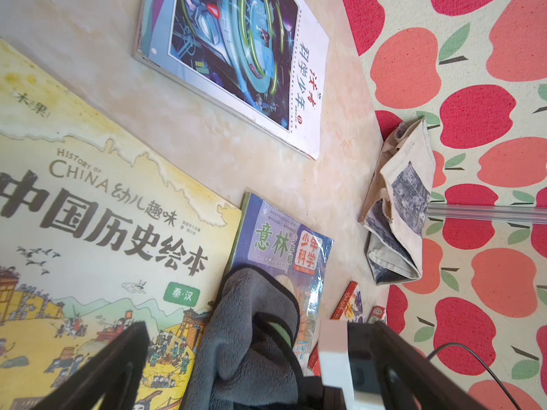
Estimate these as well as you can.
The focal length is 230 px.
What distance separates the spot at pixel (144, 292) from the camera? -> Around 6 inches.
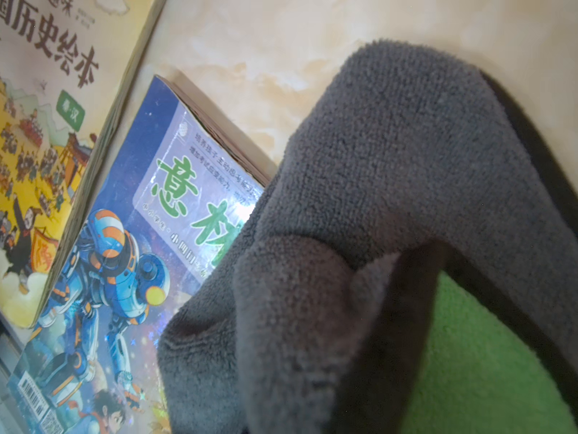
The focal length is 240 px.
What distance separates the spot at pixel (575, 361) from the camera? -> Around 3 inches.
